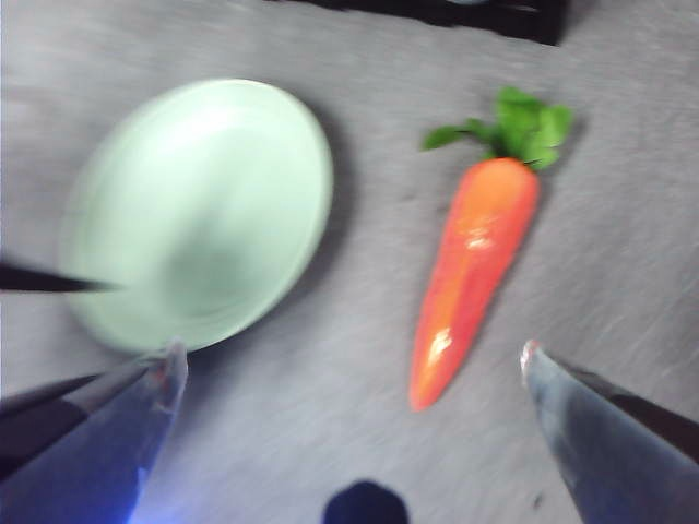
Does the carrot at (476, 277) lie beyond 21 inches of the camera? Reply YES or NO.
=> NO.
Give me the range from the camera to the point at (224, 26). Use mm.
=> Around 420 millimetres.
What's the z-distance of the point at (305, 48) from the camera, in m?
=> Around 0.384 metres.
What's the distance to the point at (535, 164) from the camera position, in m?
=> Around 0.277 metres.
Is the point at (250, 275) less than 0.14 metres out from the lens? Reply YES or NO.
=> NO.
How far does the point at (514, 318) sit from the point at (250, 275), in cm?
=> Around 17.2 centimetres.
